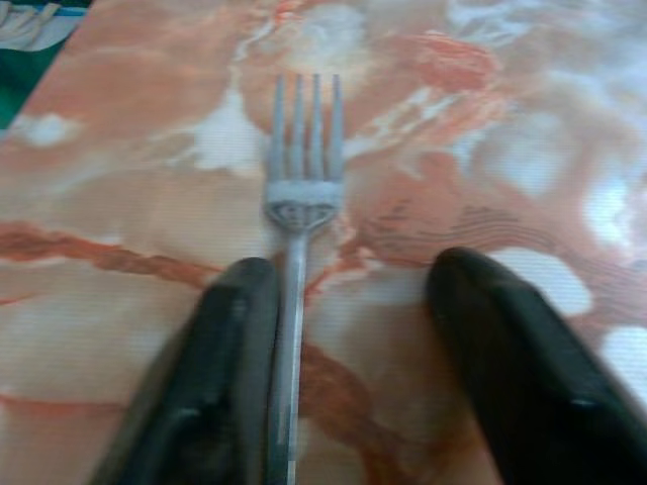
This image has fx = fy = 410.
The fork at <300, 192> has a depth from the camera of 127 mm.
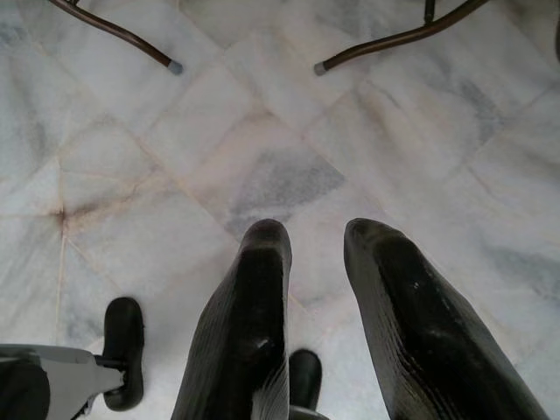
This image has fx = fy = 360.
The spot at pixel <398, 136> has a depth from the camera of 763 mm.
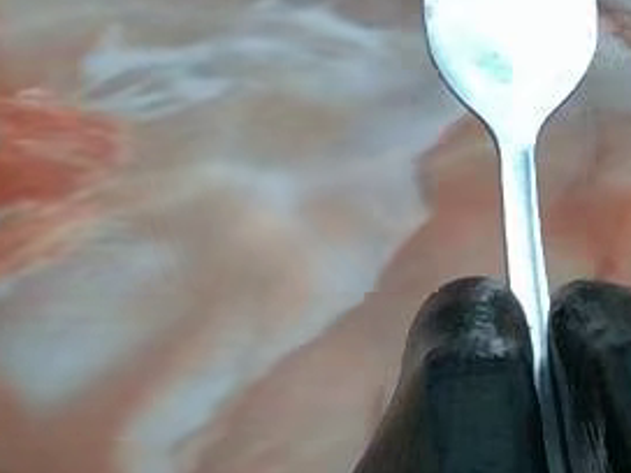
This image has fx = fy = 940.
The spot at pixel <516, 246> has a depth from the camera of 115 mm.
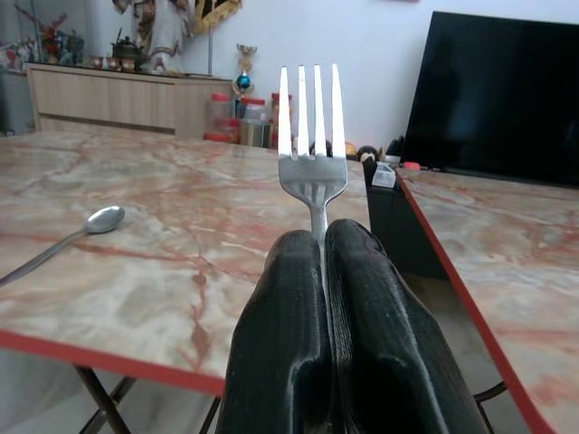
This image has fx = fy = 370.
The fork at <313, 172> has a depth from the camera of 127 mm.
